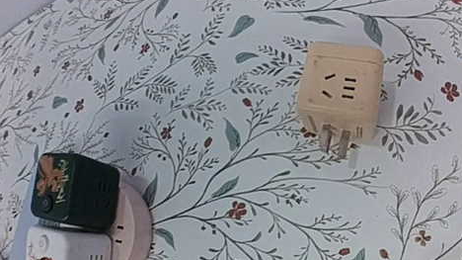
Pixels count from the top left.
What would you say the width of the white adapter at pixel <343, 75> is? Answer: Approximately 5.5 cm
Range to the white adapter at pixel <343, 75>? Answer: Approximately 22.1 cm
